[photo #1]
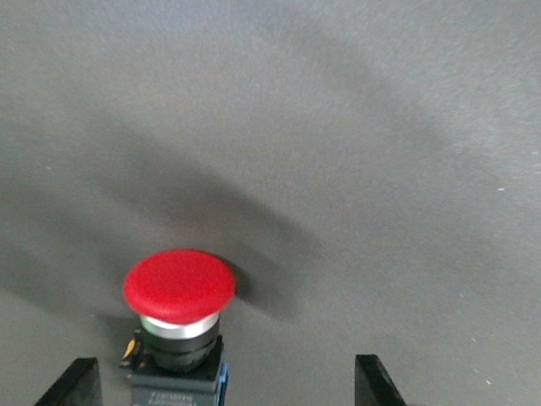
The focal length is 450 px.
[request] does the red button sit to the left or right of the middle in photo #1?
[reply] left
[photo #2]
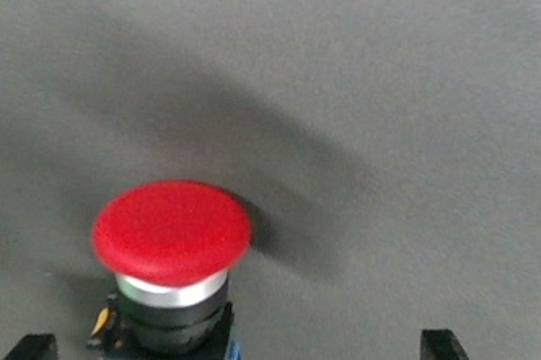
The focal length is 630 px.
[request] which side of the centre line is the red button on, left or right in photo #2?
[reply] left
